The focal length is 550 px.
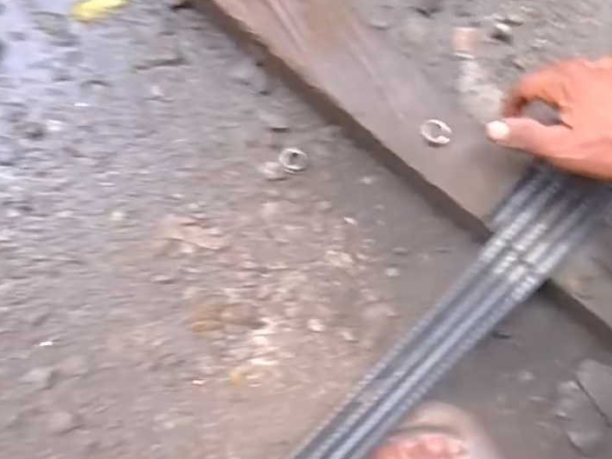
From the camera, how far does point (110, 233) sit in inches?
19.91

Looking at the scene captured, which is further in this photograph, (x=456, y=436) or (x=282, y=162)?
(x=282, y=162)

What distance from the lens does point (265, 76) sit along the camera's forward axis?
0.520m

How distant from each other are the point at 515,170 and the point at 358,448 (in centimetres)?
26.1

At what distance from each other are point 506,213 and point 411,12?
225mm

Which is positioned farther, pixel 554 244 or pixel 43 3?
pixel 43 3

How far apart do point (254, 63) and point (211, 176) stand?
0.111m

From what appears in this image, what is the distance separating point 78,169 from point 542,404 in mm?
471

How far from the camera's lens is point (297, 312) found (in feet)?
1.617

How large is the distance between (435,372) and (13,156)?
40.6 centimetres

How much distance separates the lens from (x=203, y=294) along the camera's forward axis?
50.0 centimetres

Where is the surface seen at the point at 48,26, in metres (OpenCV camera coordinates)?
(-0.226, -0.179, 0.517)

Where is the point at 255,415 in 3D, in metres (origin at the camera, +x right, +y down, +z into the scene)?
(-0.044, 0.163, 0.481)

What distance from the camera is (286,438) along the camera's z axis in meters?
0.479

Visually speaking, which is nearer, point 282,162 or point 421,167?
point 421,167

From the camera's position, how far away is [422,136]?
1.513 ft

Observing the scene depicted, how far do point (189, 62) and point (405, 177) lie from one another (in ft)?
0.732

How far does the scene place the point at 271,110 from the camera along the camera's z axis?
0.519 m

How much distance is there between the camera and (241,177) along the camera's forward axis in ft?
1.689

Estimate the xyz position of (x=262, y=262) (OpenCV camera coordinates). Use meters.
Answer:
(-0.038, 0.030, 0.498)

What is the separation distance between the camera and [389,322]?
1.585 feet
